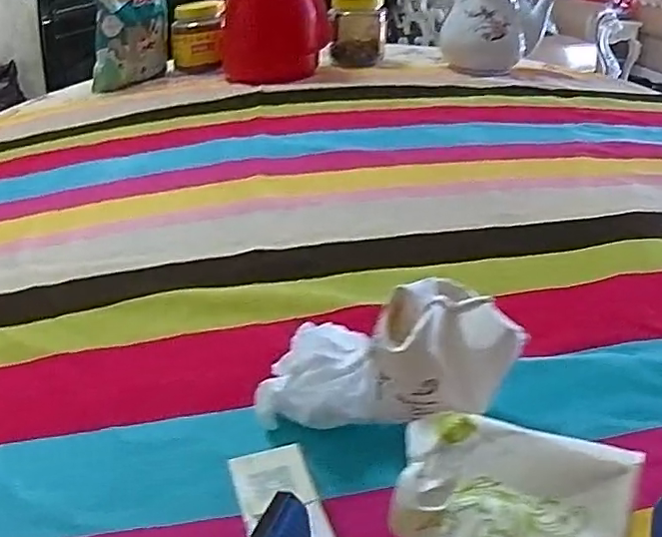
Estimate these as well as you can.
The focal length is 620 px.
In three-dimensional space, how far apart are the point at column 33, row 82 and the point at column 647, row 294?
1: 151.5 cm
2: 264.2 cm
=> 2
Of the two, the point at column 647, row 294 and the point at column 293, row 262, which is closest to the camera?
1: the point at column 647, row 294
2: the point at column 293, row 262
=> 1
What's the depth to the point at column 485, row 486?
1: 68.4 cm
2: 19.8 cm
3: 36.8 cm
4: 10.6 cm
=> 2
Depth reading at the point at column 71, row 326?
1: 36.0 cm
2: 54.1 cm
=> 1
Judging from the image, how far is the point at column 293, row 262 from the point at column 485, row 486?
1: 11.0 cm
2: 23.9 cm
3: 5.0 cm
=> 2
